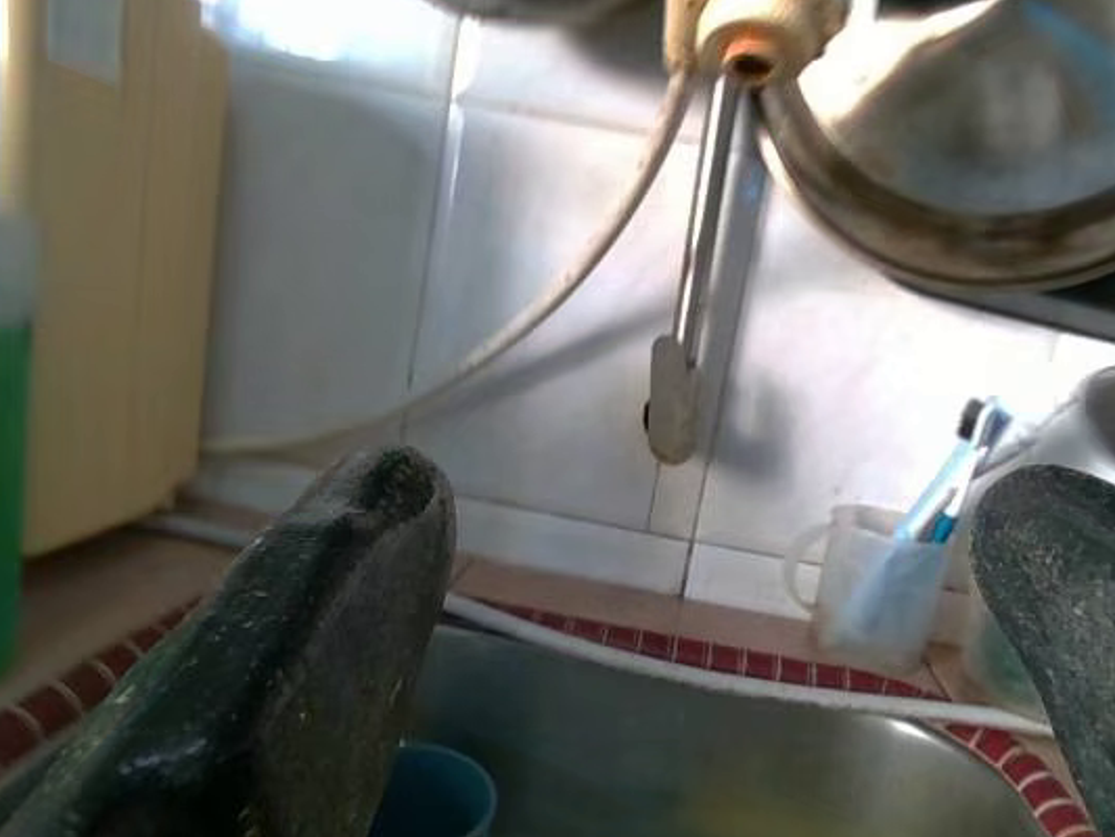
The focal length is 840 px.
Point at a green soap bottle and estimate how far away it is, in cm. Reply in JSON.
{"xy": [7, 239], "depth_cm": 28.9}
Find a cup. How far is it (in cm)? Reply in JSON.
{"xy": [871, 607], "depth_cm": 46.8}
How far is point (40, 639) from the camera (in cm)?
34.6
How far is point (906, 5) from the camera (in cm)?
42.2
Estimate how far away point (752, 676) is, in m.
0.452
